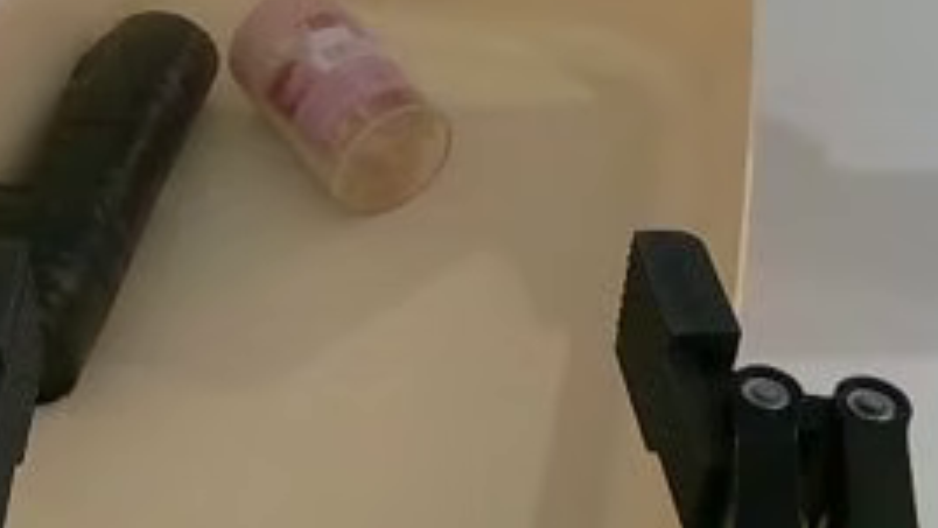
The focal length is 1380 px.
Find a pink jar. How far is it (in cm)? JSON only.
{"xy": [341, 96], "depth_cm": 47.6}
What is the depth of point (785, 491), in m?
0.14
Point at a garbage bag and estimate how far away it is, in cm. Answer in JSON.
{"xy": [89, 176], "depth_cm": 43.9}
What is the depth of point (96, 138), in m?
0.46
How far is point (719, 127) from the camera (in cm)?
45.7
